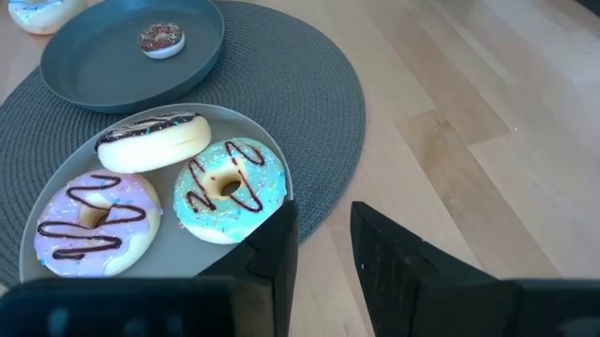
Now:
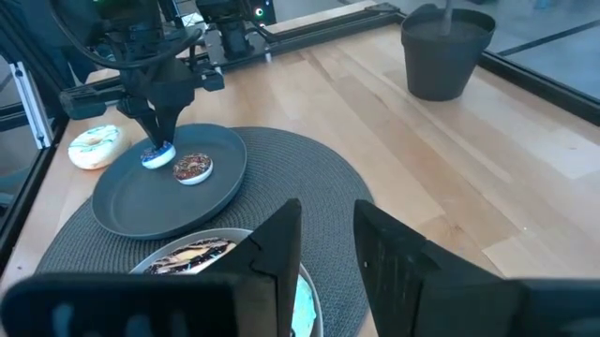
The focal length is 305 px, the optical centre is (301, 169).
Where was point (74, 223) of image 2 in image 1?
[24, 91]
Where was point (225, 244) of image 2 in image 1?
[192, 115]
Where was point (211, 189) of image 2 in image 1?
[181, 65]
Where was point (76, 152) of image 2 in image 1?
[17, 8]
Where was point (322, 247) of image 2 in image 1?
[300, 132]
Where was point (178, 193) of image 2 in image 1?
[143, 65]
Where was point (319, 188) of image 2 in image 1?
[303, 73]
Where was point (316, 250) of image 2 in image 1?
[294, 135]
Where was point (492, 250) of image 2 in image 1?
[478, 148]
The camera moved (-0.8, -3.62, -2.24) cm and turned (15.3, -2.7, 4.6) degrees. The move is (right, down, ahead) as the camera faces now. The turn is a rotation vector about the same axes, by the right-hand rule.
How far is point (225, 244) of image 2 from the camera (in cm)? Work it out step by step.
Same point in image 1: (192, 115)
Lens distortion: small
With the camera's turn undone = (192, 115) rotated by (-15.3, 2.7, -4.6) degrees = (208, 205)
Shift in y = 205 - 244 = -39 px
Pixels from centre = 205 - 169 = 36 px
Depth = (focal length · move down - pixels from centre · move ahead) / shift = (305 · (-3.62) - 36 · (-2.24)) / (-39) = (-1104.1 - (-80.64)) / (-39) = -1023.46 / (-39) = 26.2 cm
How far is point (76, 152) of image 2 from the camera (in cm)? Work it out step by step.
Same point in image 1: (17, 8)
Lens distortion: small
With the camera's turn undone = (17, 8) rotated by (-15.3, 2.7, -4.6) degrees = (57, 124)
Shift in y = 124 - 152 = -28 px
Pixels from centre = 124 - 169 = -45 px
Depth = (focal length · move down - pixels from centre · move ahead) / shift = (305 · (-3.62) - (-45) · (-2.24)) / (-28) = (-1104.1 - 100.8) / (-28) = -1204.9 / (-28) = 43.0 cm
